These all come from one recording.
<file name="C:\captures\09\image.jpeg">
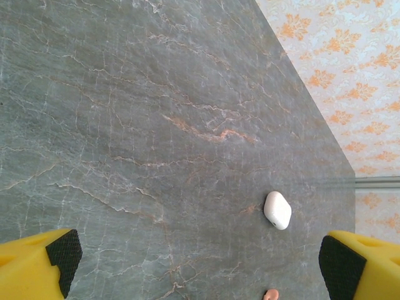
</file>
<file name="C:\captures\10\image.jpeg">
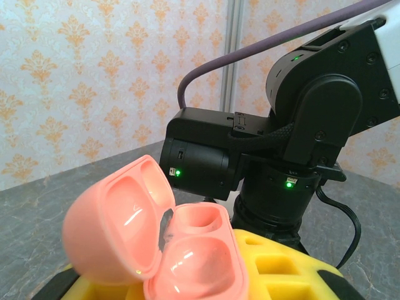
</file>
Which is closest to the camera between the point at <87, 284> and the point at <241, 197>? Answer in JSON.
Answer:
{"result": "point at <87, 284>"}
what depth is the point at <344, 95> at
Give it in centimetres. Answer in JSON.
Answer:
{"result_cm": 13.2}
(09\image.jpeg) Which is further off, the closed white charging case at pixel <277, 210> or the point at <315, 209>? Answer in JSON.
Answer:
{"result": "point at <315, 209>"}
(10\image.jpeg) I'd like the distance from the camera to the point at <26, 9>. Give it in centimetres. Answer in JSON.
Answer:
{"result_cm": 41.5}
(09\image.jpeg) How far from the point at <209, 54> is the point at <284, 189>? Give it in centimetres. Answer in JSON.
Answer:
{"result_cm": 26.0}
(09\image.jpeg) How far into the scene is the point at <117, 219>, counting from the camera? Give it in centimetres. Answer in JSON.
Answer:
{"result_cm": 20.4}
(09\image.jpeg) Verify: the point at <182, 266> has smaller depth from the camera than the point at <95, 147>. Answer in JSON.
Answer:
{"result": false}
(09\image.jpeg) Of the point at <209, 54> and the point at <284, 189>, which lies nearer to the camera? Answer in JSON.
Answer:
{"result": "point at <209, 54>"}
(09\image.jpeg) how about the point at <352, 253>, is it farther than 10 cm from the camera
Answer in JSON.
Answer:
{"result": false}
